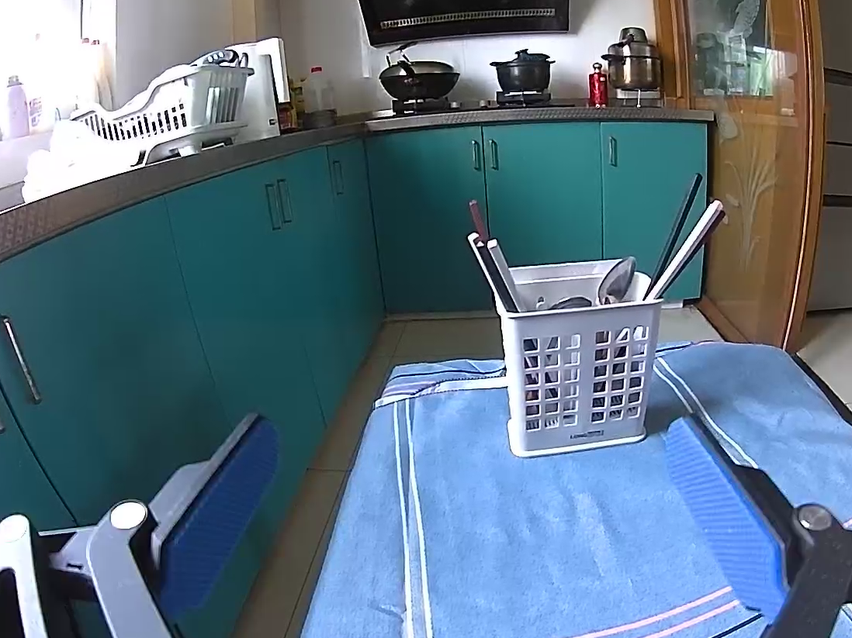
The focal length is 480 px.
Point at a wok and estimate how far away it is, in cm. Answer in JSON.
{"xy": [421, 78], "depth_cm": 171.0}
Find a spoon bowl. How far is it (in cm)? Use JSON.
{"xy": [619, 280], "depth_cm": 45.2}
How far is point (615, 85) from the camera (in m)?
1.94
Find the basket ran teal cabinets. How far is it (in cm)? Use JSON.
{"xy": [161, 291], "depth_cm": 60.3}
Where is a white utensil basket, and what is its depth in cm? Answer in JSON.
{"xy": [580, 386], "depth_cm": 42.2}
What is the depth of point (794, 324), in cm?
117.8
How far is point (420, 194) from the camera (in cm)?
173.5
